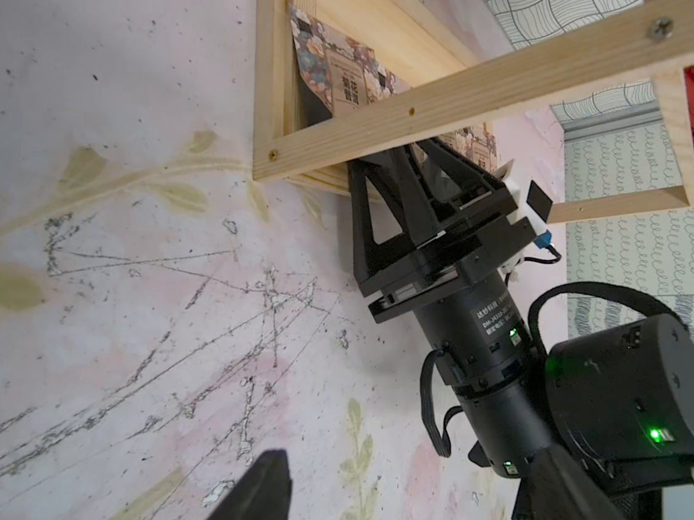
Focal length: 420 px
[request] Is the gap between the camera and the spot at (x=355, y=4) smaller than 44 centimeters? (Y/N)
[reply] Y
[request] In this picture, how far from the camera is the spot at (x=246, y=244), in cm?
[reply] The camera sees the spot at (x=246, y=244) at a depth of 25.2 centimeters.
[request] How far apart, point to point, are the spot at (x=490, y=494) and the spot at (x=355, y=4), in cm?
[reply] distance from the spot at (x=490, y=494) to the spot at (x=355, y=4) is roughly 46.7 centimeters
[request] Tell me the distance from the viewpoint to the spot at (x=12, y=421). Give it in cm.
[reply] The depth of the spot at (x=12, y=421) is 17.9 centimeters.
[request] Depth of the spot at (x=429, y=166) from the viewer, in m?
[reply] The spot at (x=429, y=166) is at a depth of 0.255 meters.
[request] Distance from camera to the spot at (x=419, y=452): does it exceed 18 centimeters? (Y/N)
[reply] Y
